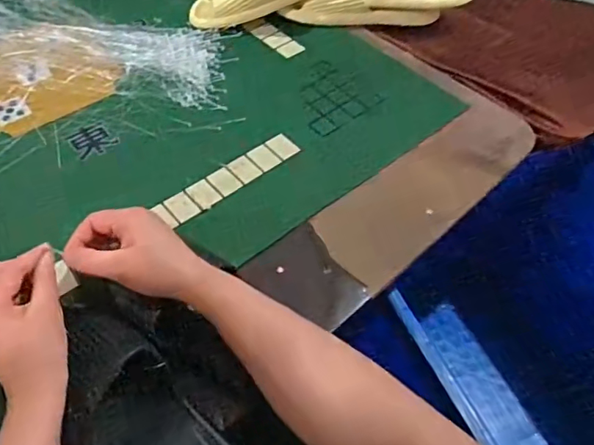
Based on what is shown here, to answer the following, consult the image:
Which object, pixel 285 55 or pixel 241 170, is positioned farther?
pixel 285 55

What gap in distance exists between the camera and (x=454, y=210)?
24.30 inches

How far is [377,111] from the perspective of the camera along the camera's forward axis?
0.71 metres

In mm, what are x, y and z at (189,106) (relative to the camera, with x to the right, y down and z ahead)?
(-148, -158, 681)

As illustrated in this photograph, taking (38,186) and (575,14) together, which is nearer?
(38,186)

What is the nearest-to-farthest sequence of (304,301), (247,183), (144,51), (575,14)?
(304,301)
(247,183)
(144,51)
(575,14)

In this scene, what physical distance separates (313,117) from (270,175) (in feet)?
0.37

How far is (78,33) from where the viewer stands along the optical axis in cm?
75.5

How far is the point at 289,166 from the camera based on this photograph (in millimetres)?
643

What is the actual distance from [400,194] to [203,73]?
316 mm

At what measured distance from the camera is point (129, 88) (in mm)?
687

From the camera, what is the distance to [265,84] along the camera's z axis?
2.338 feet

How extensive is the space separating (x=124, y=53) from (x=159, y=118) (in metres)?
0.15

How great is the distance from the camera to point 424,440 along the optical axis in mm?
377

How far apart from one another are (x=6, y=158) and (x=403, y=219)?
19.28 inches

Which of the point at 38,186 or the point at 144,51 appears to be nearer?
the point at 38,186

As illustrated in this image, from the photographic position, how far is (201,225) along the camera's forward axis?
581 mm

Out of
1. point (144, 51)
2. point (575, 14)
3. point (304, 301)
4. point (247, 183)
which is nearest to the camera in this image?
point (304, 301)

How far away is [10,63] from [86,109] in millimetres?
155

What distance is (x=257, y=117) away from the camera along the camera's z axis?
677 millimetres

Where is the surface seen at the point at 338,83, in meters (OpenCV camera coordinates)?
(0.055, -0.198, 0.733)

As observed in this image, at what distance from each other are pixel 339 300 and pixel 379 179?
0.588 ft

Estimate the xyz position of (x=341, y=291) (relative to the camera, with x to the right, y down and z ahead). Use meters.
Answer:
(0.043, 0.070, 0.544)
